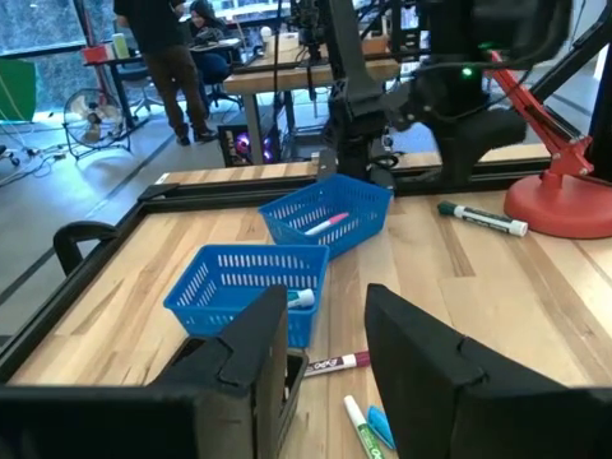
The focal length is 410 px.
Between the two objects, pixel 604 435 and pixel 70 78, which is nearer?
pixel 604 435

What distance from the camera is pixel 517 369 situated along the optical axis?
0.211ft

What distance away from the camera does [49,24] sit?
14.041ft

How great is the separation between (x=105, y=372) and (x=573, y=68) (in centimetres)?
67.4

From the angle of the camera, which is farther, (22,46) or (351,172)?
(22,46)

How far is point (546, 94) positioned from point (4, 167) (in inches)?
189.61

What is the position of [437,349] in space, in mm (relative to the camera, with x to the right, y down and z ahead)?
(22, 21, 71)

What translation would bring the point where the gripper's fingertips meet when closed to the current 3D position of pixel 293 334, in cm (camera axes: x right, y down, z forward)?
(-1.8, 8.0, 28.4)

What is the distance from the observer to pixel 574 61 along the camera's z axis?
550 millimetres

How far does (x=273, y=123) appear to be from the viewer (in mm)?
2482

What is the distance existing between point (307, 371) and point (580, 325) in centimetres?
26.1

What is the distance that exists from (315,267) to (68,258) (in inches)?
15.98

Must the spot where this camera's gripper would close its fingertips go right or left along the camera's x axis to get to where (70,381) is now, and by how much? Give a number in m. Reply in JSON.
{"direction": "left", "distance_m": 0.240}

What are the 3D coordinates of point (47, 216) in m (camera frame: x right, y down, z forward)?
(-1.893, -0.099, 2.940)

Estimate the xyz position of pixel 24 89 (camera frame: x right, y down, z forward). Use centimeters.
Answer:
(-307.5, -152.8, 437.7)

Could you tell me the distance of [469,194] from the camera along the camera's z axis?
25.63 inches

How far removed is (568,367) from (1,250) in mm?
3105

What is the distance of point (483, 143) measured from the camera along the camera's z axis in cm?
42.0

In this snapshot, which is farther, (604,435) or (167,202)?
(167,202)

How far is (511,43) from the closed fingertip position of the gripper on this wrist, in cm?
36.4

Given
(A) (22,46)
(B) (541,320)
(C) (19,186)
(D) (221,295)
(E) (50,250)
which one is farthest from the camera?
(A) (22,46)

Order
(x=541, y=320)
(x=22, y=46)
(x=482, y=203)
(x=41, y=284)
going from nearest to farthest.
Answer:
(x=541, y=320) < (x=482, y=203) < (x=41, y=284) < (x=22, y=46)

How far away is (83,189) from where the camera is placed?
3.345 m

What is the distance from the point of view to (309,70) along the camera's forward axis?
5.833ft

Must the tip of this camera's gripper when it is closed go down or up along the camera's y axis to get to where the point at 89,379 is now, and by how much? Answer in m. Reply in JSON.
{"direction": "down", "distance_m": 0.129}

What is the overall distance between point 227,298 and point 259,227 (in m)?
0.180

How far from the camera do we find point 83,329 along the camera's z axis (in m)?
0.463
